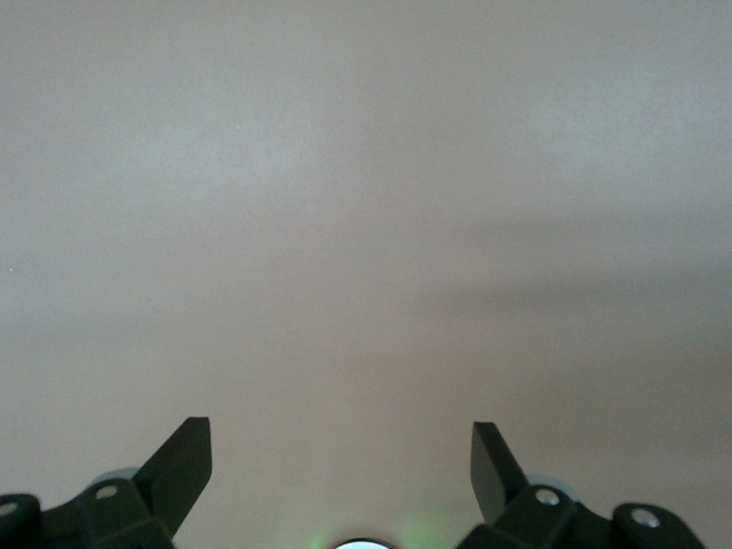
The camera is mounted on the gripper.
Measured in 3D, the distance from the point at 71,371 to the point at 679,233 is 87.2 centimeters.
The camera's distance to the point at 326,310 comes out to 61.5 centimeters.
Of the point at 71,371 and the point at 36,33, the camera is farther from the point at 71,371.
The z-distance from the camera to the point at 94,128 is 57.3 centimeters.
